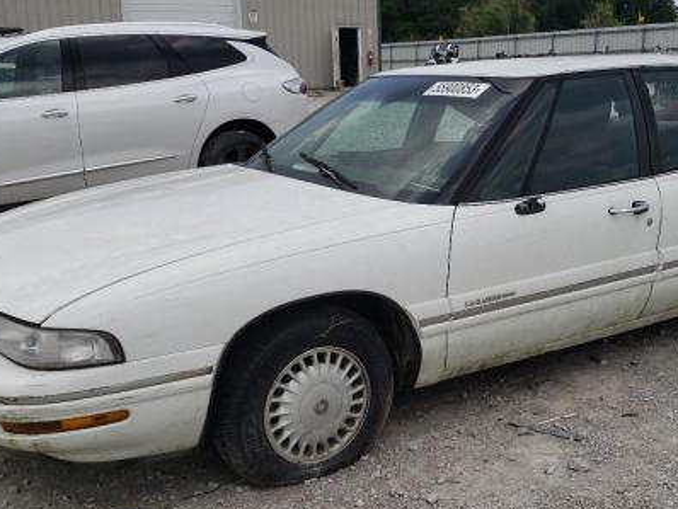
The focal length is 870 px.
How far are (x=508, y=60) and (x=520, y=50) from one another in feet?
98.7

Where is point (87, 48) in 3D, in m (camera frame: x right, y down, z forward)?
(-2.05, -1.68, 7.31)

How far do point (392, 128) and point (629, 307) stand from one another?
1.37 m

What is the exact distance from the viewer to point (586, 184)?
148 inches

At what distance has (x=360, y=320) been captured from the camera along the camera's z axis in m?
3.22

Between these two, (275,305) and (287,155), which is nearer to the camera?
(275,305)

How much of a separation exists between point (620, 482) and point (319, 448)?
1.14 metres

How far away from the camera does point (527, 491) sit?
3.13 meters

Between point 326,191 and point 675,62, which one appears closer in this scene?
point 326,191

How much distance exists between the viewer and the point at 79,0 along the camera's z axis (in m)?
20.4

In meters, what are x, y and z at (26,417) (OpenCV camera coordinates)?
(-0.97, 0.51, 2.72)

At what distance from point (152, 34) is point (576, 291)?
5.16m

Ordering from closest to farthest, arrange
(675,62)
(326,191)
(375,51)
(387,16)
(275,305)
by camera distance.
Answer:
1. (275,305)
2. (326,191)
3. (675,62)
4. (375,51)
5. (387,16)

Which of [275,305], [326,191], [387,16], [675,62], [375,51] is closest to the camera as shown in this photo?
[275,305]

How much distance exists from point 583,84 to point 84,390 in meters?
2.55

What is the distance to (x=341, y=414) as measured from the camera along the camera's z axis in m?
3.24

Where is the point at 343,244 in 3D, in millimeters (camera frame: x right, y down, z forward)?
(17, -36, 3142)

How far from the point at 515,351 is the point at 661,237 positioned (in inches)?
36.9

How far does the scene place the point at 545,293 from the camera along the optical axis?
3609mm

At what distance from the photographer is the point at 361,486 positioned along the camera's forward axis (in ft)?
10.5

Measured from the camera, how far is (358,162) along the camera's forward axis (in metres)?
3.88

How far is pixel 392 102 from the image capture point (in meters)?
4.18
